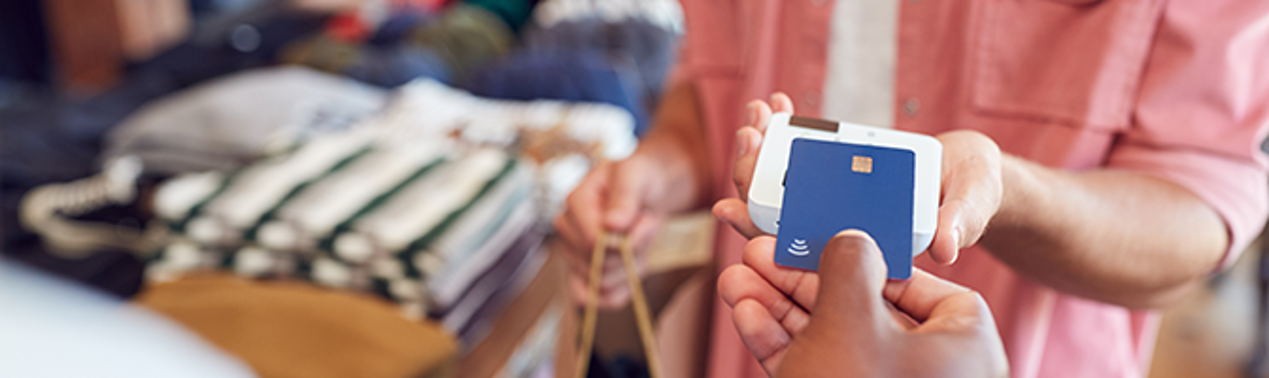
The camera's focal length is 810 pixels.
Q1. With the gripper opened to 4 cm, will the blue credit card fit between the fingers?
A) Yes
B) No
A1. B) No

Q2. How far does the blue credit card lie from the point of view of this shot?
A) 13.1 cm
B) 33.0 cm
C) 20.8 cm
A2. B) 33.0 cm

